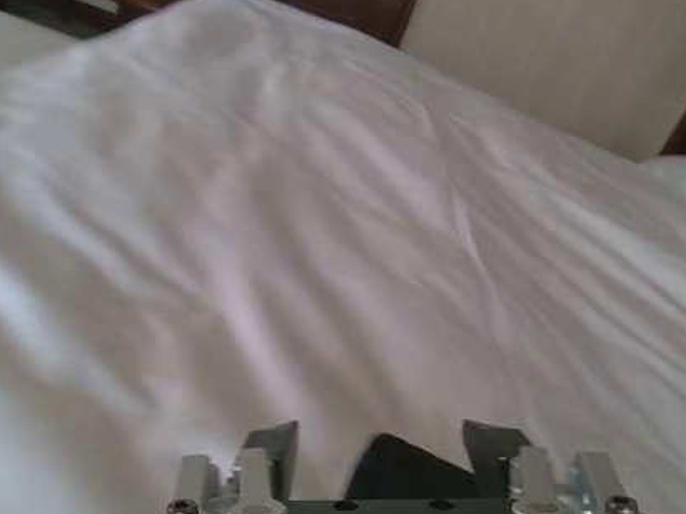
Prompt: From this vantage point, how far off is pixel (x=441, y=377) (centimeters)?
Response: 35.6cm

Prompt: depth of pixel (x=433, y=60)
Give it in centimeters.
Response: 330.7cm

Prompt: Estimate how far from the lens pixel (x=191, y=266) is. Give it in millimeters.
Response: 362mm

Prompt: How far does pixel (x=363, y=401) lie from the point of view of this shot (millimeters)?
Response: 318mm

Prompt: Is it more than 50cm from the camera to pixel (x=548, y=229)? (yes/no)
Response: yes

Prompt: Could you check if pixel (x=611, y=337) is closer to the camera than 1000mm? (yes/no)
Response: yes

